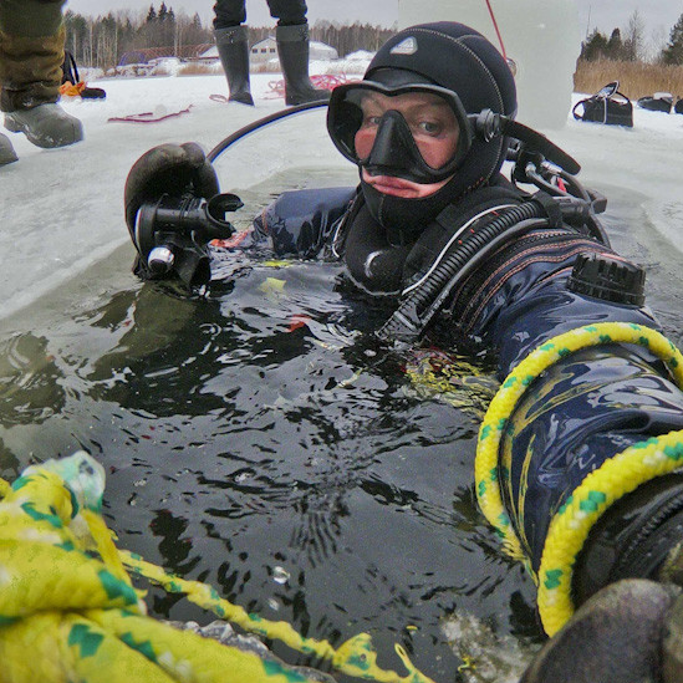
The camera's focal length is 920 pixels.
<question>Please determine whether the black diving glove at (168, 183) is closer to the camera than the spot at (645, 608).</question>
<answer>no</answer>
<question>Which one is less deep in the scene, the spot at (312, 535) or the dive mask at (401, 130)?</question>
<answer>spot at (312, 535)</answer>
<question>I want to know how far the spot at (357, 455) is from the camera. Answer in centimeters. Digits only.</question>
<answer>72</answer>
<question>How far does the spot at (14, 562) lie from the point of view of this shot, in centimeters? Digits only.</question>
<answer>39</answer>
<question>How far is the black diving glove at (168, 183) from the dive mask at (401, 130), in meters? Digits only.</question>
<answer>0.26</answer>
